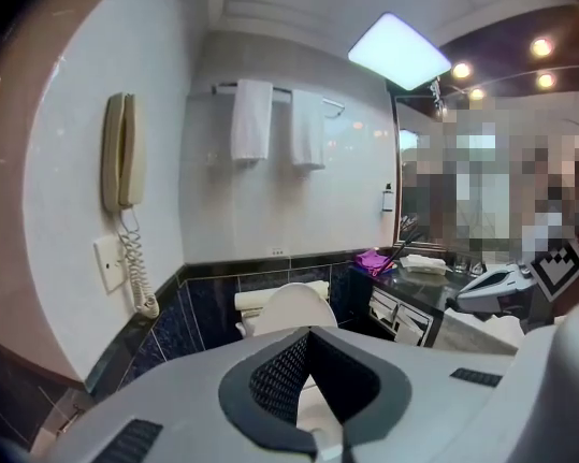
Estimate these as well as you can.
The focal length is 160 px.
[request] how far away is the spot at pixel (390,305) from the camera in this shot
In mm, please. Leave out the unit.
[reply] 574
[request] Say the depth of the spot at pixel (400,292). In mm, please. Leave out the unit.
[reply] 533
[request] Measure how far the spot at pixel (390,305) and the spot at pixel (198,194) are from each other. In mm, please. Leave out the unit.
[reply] 923
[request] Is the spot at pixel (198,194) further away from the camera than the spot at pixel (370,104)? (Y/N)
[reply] N.
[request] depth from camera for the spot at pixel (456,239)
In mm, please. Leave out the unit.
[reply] 695
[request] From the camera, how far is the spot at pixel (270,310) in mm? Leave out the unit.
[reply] 535
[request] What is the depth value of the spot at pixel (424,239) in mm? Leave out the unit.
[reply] 863
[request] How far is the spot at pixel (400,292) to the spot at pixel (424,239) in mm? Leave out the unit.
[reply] 594
